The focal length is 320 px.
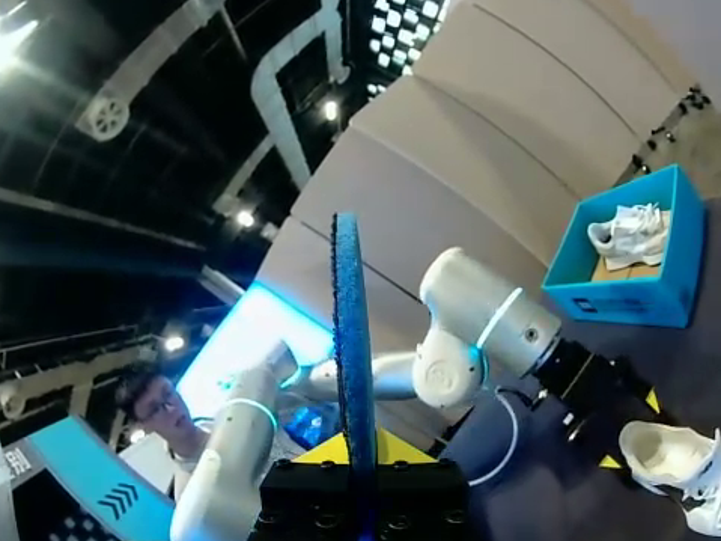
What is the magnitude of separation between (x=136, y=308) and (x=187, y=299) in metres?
1.192

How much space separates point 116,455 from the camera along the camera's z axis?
160.2 centimetres

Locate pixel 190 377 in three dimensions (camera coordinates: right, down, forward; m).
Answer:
(-0.972, 0.575, 1.539)

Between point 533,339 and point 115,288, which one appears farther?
point 115,288

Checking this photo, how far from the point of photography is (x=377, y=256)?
1.936 metres

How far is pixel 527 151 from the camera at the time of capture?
2.017m

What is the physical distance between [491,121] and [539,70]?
60.3cm

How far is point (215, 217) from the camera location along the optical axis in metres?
5.873

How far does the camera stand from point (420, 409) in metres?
2.026

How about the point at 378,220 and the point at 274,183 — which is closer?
the point at 378,220

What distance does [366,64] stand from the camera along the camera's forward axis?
5.225 m

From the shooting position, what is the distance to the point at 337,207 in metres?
1.931

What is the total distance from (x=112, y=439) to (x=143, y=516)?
5.221 m

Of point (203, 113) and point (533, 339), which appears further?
point (203, 113)

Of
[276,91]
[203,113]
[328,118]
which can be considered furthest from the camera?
[328,118]

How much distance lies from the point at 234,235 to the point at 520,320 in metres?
6.612

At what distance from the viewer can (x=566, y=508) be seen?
343mm

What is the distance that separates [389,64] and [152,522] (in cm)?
702.2

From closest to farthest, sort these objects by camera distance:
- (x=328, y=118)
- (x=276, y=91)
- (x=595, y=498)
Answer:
1. (x=595, y=498)
2. (x=276, y=91)
3. (x=328, y=118)

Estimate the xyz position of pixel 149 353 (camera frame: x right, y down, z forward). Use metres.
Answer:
(-4.583, 1.625, 5.599)

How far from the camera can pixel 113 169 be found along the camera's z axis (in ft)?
11.409

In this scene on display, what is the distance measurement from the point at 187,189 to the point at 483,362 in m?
5.869

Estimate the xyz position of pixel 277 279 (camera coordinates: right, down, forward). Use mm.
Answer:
(-545, 52, 2046)
